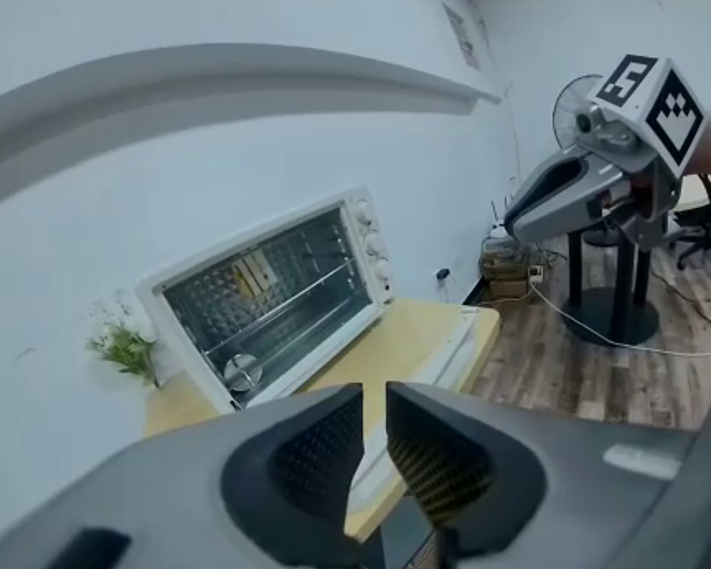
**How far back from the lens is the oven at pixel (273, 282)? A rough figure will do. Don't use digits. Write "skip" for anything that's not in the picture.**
fifty centimetres

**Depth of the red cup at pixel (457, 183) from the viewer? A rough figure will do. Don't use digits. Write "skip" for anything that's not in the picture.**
skip

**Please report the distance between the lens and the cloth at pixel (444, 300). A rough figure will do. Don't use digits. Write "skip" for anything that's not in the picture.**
skip

